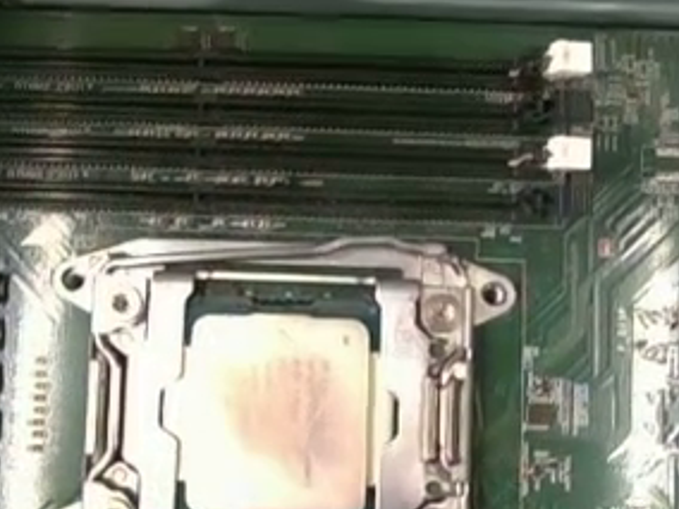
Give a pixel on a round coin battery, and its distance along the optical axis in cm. There isn't a round coin battery in this view.
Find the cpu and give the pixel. (278, 412)
